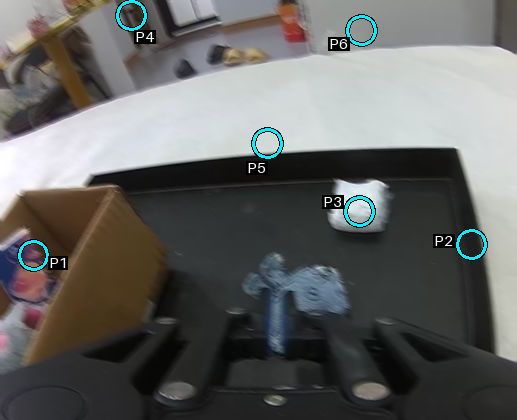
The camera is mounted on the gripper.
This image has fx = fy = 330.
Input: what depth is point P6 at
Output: 129.3 cm
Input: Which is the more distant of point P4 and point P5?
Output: point P4
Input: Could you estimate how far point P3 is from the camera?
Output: 23.8 cm
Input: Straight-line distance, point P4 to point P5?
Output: 310.8 cm
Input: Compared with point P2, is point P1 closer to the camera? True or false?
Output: false
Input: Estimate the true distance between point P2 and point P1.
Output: 37.5 cm
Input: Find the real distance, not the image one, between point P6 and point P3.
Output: 139.8 cm
